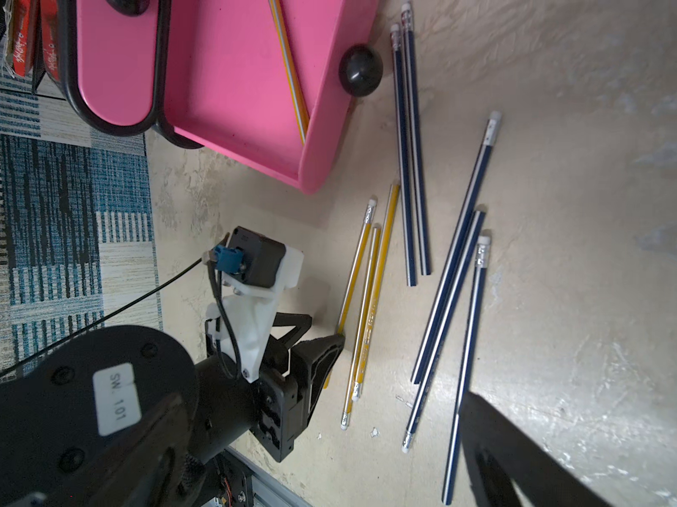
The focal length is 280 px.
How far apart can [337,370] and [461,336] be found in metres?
0.135

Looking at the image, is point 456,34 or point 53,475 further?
point 456,34

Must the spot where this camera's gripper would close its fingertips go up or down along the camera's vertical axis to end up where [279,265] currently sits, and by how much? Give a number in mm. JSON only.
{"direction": "up", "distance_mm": 42}

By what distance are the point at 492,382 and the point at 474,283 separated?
0.065 metres

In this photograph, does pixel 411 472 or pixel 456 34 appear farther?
pixel 411 472

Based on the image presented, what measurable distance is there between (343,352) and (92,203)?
707 mm

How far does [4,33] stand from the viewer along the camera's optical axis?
0.466 metres

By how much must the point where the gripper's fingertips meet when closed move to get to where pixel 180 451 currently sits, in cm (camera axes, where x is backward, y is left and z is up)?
(0.4, 4.7, -1.1)

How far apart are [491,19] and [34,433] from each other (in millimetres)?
291

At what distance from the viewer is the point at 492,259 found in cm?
19.7

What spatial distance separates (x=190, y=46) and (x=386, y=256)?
0.879 feet

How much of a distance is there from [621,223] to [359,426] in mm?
248

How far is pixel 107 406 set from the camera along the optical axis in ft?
0.318

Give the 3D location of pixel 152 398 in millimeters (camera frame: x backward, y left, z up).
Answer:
(-105, 71, -52)

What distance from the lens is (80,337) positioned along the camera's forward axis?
107mm

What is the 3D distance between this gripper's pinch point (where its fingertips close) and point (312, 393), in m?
0.151

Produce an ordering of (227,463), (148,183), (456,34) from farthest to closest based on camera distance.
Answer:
(148,183) > (227,463) > (456,34)

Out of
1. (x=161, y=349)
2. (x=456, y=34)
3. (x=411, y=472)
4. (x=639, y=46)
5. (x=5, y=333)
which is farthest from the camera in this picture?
(x=5, y=333)

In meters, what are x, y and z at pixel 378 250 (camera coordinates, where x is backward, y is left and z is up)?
(-0.254, -0.035, 0.002)

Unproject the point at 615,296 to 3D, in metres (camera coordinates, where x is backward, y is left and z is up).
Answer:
(-0.160, -0.146, -0.021)

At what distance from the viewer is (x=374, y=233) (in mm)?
251

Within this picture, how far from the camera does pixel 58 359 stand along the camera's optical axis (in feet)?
0.327

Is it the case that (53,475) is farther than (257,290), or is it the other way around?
(257,290)

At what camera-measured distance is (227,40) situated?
0.864 ft

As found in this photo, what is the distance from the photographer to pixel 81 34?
0.647 feet

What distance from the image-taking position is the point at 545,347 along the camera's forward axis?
18.1 centimetres

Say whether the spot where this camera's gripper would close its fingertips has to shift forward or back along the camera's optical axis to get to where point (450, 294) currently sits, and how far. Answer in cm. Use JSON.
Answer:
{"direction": "forward", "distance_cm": 11.6}
